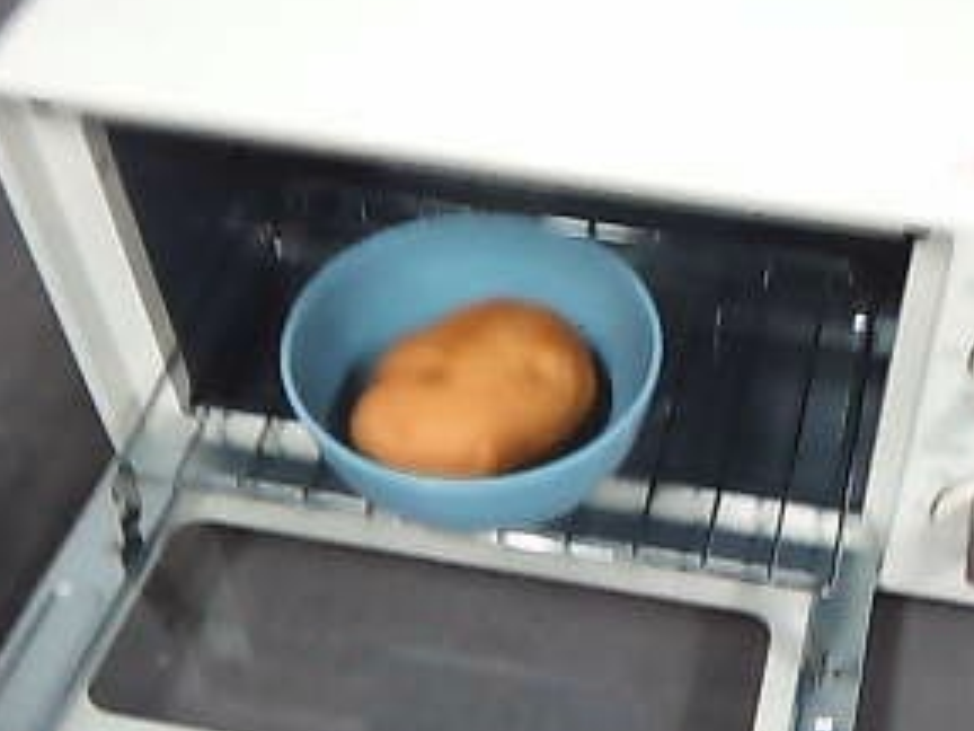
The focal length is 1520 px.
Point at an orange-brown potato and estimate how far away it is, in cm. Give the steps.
Position in the image: (475, 394)
Opposite edges: (345, 424), (598, 360)
Apparent size = sqrt((598 - 345)^2 + (424 - 360)^2) = 261 px
Physical size: about 8.4 cm
Distance = focal length * physical size / apparent size = 1520 * 8.4 / 261 = 48.9 cm
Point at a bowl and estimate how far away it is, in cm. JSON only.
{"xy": [475, 265], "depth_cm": 51.6}
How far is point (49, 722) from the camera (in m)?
0.504
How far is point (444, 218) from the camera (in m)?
0.509
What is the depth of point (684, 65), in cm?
47.2
